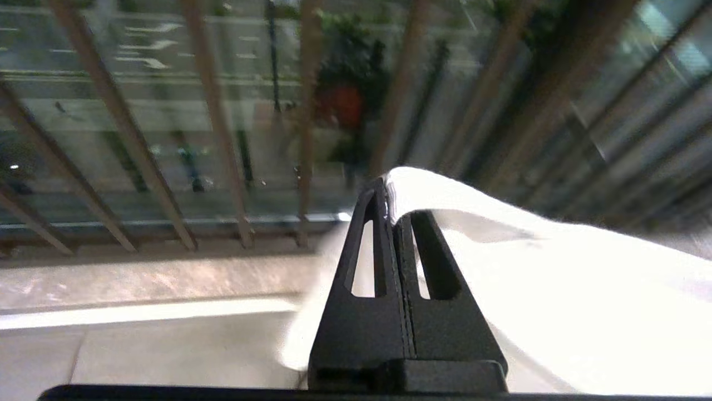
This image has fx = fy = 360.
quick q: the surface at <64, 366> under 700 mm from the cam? No.
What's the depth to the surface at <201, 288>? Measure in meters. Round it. 0.83 m, roughly.
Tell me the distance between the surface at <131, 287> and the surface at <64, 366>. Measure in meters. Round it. Looks like 0.34 m.
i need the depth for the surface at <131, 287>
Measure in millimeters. The camera is 808 mm from the surface at <131, 287>.
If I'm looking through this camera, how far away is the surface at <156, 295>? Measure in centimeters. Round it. Its depth is about 81 cm.
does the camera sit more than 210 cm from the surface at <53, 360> No.
